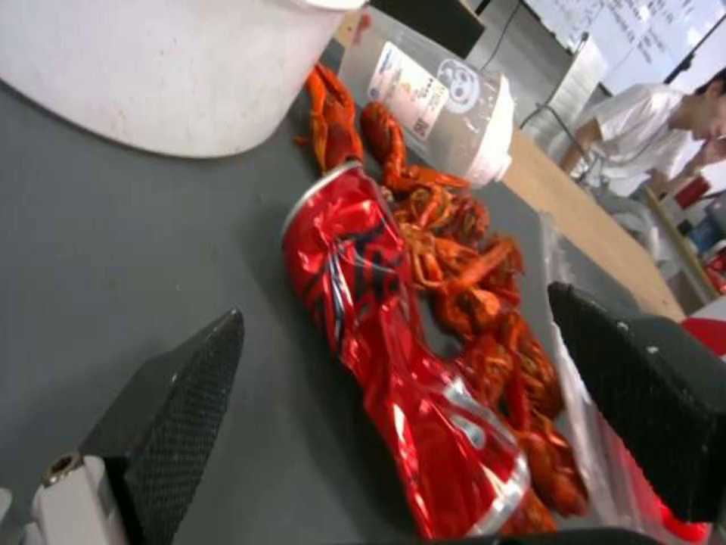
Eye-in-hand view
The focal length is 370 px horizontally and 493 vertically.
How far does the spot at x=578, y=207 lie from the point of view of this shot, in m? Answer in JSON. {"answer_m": 0.671}
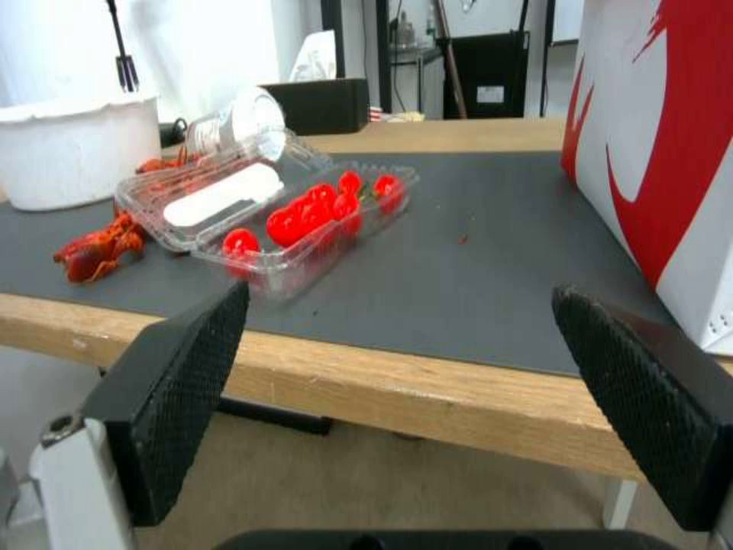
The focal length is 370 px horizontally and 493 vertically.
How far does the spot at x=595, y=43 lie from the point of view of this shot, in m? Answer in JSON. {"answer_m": 0.301}
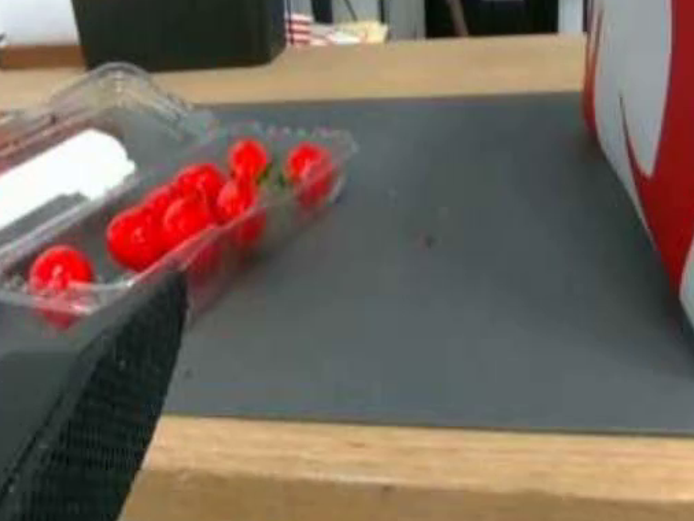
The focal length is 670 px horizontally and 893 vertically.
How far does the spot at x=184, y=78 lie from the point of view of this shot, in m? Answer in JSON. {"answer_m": 0.785}
